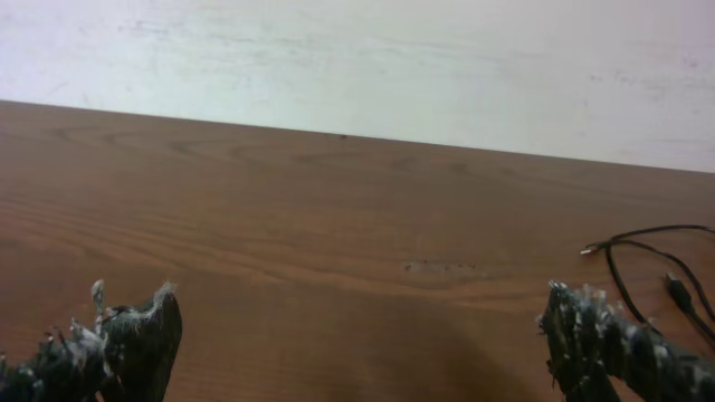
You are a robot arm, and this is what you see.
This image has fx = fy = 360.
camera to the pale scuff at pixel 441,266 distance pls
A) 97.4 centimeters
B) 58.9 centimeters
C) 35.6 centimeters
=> C
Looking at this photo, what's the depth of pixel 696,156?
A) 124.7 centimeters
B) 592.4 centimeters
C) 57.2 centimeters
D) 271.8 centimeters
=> C
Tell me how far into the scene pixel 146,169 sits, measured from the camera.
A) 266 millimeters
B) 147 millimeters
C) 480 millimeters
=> C
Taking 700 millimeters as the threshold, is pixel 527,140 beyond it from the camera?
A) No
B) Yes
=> A
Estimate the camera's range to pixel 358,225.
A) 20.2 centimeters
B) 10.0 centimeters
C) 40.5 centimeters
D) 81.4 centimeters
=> C
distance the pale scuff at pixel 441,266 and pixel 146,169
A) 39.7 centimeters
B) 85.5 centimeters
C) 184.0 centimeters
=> A
